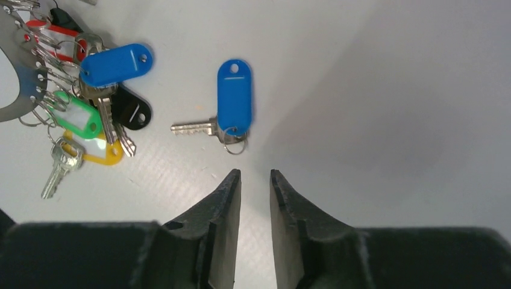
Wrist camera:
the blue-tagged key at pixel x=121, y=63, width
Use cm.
2.2cm.
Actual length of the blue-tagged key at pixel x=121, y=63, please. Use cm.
5.0cm.
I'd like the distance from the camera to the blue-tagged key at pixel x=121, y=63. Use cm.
17.0cm.
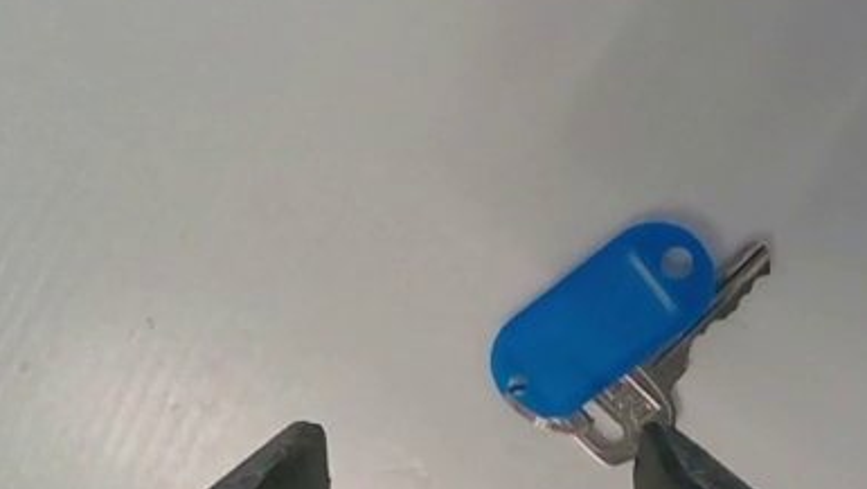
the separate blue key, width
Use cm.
2.2cm.
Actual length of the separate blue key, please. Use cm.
4.8cm.
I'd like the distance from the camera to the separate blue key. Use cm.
18.6cm.
